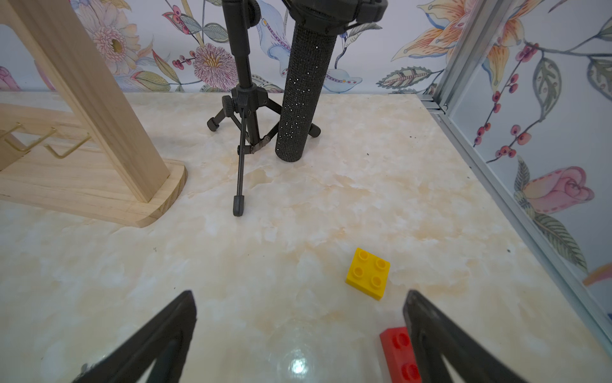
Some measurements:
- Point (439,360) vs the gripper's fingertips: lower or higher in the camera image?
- In the camera image, point (439,360) appears lower than the gripper's fingertips.
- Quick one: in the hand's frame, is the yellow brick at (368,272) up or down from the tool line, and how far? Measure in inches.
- You'd move 2.6 in down.
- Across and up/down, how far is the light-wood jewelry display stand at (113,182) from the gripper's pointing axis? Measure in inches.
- Go 8.7 in left and 0.9 in down.
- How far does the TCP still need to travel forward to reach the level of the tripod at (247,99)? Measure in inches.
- Close to 7.2 in.
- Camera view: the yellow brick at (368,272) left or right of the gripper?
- My answer: right.
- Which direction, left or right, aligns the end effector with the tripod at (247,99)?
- Looks like left.
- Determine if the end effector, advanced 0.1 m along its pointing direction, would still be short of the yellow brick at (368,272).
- No.
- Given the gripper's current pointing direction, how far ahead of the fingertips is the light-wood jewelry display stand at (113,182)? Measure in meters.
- Roughly 0.161 m.
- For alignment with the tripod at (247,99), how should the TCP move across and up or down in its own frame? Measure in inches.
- The gripper should go 2.3 in left and 2.4 in up.
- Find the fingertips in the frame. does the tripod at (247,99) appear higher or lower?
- In the frame, the tripod at (247,99) appears higher than the fingertips.
